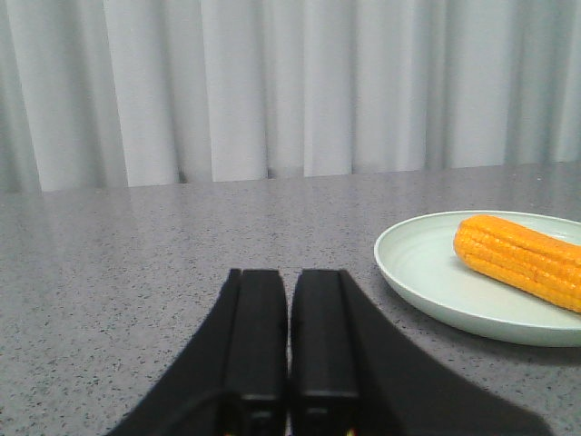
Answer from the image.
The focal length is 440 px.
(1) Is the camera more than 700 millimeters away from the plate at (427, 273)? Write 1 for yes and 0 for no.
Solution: 0
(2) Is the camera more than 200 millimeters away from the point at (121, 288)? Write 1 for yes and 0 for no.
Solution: 1
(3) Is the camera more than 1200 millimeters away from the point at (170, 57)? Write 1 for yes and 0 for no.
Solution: 0
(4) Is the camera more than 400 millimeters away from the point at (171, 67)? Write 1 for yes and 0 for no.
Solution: 1
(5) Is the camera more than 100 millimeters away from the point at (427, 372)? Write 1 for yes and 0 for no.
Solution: 0
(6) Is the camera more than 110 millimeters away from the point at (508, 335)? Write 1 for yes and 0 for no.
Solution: 1
